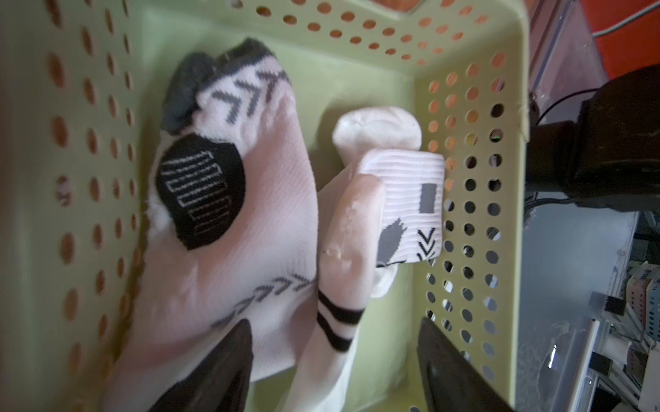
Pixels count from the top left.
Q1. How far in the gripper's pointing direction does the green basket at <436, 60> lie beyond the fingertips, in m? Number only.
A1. 0.136

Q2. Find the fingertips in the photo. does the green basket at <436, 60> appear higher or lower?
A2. higher

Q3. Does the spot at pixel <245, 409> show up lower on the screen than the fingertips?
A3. yes

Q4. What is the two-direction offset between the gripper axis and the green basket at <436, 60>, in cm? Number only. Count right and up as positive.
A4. (7.7, 9.7)

